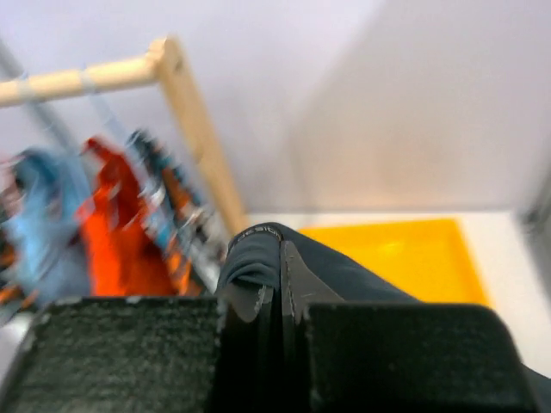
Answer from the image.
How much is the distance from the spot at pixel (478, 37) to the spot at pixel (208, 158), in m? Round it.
0.52 m
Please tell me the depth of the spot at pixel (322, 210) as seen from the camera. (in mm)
946 mm
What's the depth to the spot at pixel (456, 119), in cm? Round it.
69 cm
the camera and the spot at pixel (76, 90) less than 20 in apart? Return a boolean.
true
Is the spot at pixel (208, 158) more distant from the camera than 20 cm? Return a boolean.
true
